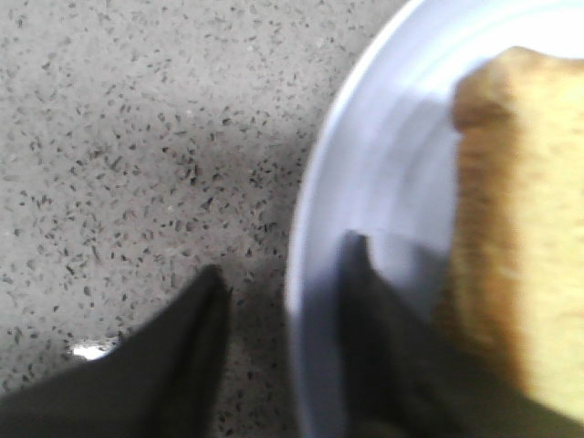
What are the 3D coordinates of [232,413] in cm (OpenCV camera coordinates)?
(-1.7, 6.1, 12.8)

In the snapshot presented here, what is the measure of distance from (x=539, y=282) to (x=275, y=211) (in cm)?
7.5

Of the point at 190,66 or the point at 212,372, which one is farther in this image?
the point at 190,66

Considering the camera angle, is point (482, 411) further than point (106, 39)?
No

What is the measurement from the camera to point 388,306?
0.325ft

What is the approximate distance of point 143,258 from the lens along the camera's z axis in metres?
0.133

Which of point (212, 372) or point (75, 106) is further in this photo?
point (75, 106)

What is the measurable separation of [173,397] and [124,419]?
16 mm

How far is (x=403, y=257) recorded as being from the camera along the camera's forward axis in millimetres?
139

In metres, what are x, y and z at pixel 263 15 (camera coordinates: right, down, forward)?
(-0.010, -0.061, 0.151)

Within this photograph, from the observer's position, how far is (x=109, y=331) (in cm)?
12.9

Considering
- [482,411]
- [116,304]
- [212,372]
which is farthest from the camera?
[116,304]

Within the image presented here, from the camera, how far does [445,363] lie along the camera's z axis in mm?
78

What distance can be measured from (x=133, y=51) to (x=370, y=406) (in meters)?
0.124

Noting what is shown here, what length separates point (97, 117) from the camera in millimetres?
140

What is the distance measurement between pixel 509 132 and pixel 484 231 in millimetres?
29

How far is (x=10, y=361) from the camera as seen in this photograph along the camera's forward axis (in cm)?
12.5

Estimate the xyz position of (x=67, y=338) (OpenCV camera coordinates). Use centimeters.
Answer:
(-6.4, 3.9, 12.8)

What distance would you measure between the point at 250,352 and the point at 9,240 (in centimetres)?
7.7

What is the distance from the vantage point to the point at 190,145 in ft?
0.462

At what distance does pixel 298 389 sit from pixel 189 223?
5.8 cm

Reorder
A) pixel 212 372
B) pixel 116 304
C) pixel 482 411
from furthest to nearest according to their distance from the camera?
1. pixel 116 304
2. pixel 212 372
3. pixel 482 411

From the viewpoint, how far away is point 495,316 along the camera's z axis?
12.0 cm
